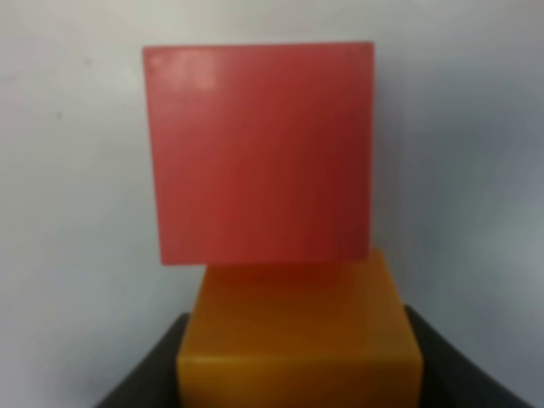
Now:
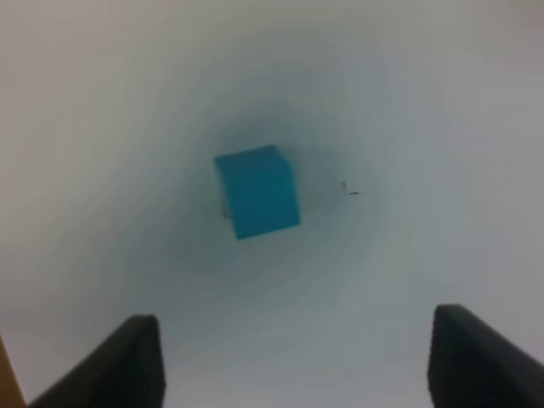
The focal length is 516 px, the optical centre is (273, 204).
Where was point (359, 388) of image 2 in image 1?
out of view
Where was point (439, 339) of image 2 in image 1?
on the gripper
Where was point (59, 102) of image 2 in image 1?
out of view
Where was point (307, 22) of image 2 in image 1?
out of view
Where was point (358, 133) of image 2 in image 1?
out of view
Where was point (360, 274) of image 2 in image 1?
out of view
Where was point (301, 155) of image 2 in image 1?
out of view
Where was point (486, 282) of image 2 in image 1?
out of view
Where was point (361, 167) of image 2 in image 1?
out of view
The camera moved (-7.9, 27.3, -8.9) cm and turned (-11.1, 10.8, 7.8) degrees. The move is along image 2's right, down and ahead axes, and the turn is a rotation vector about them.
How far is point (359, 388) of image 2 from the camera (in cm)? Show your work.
Match in image 1: out of view, so can't triangulate
Estimated depth ≈ 43.9 cm
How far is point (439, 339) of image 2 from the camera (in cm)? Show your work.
Match in image 1: it moves with the camera, so can't triangulate
Estimated depth ≈ 11.3 cm
